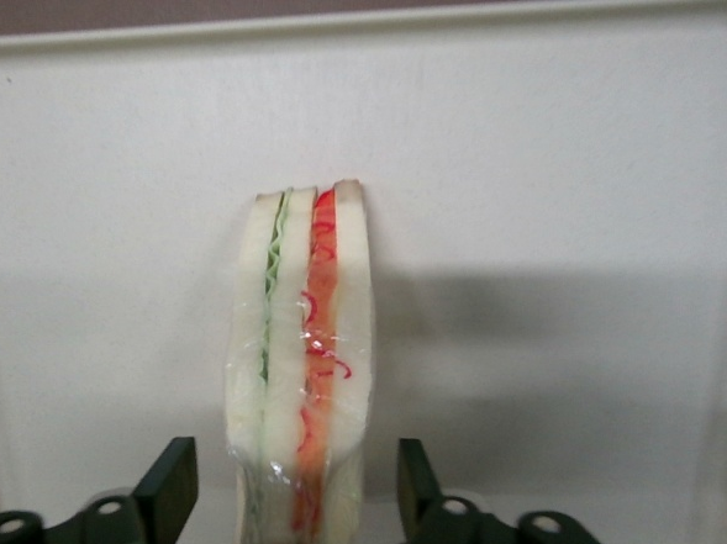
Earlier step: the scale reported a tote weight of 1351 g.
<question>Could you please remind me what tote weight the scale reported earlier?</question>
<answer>1351 g</answer>
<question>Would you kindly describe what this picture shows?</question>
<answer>A plastic-wrapped sandwich with green and orange-red fillings stands on a pale surface between two black gripper fingers.</answer>
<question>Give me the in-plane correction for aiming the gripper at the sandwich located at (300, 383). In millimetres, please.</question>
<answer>right by 1 mm; up by 31 mm</answer>
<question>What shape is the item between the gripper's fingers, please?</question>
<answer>It is a tall, narrow wedge-like shape with flat layers.</answer>
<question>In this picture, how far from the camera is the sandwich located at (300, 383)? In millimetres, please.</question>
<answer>145 mm</answer>
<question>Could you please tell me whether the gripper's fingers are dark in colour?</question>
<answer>Yes, the gripper's fingers are black.</answer>
